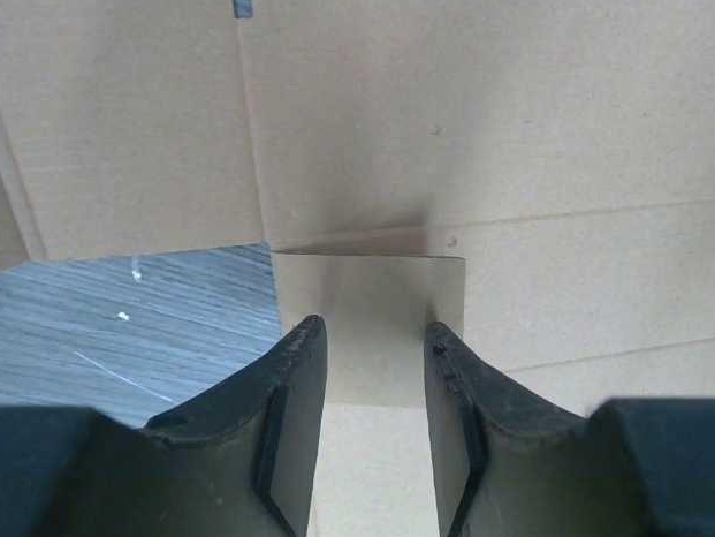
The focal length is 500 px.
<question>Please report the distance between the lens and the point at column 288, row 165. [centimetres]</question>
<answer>Roughly 14.5 centimetres.</answer>
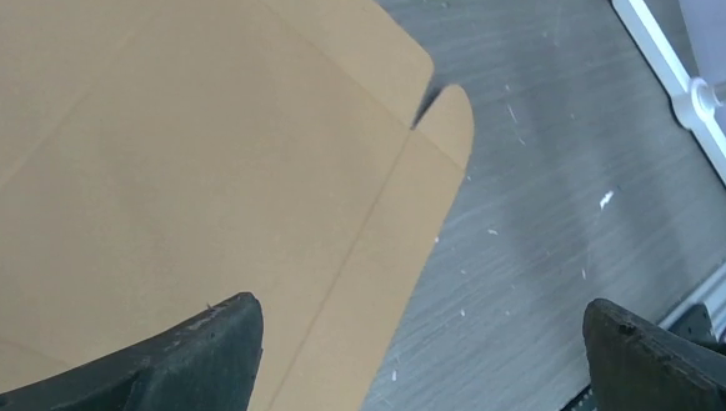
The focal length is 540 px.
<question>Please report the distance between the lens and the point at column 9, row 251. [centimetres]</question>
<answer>Roughly 29.0 centimetres.</answer>
